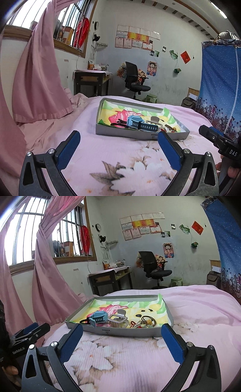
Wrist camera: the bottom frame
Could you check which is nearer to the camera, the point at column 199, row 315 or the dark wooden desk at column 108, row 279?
The point at column 199, row 315 is closer to the camera.
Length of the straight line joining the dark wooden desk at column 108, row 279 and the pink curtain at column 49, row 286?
Estimated: 764 mm.
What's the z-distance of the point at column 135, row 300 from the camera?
Close to 456 mm.
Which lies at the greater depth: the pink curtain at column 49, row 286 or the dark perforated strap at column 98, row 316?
The pink curtain is the farther one.
